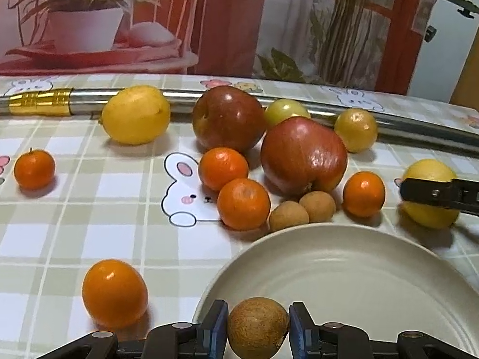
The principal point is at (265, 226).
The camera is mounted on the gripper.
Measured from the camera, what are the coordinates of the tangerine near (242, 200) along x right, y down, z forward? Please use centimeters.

(-0.9, -1.5, 24.2)

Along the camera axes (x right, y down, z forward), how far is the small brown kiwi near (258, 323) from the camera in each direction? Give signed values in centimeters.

(0.1, 3.9, 13.6)

